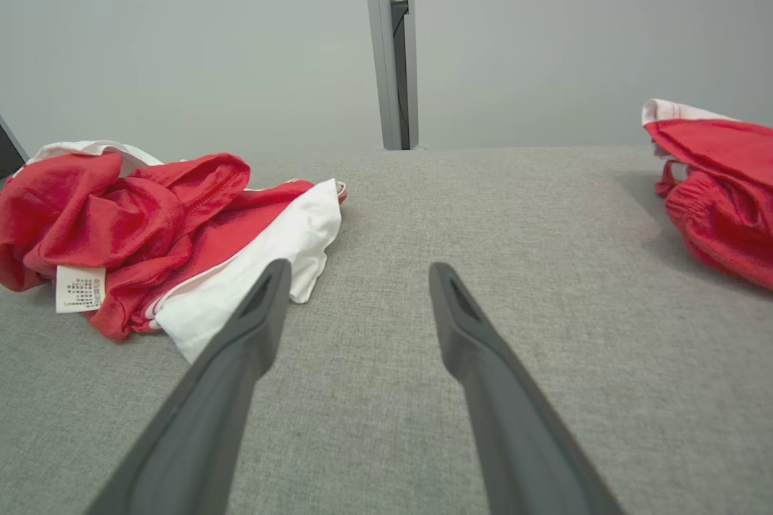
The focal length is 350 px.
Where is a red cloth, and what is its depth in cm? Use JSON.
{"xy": [152, 224], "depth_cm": 22.7}
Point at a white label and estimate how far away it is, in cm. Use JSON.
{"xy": [79, 280], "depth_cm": 20.8}
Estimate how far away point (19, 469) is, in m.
0.162
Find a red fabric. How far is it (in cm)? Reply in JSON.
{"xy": [748, 203], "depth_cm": 16.9}
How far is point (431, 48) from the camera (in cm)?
58.0
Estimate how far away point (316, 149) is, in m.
0.735
